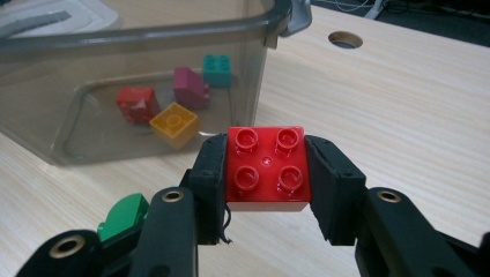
- If you tore the picture into two strips with a vertical tear separating the red block near 136,100 from the teal block near 216,65, which strip would the red block near 136,100 be on, the right or left strip?
[A] right
[B] left
- [B] left
- To push the teal block near 216,65 away from the red block near 136,100, should I put my hand on the left or right side of the teal block near 216,65, as seen from the camera?
[A] left
[B] right
- [A] left
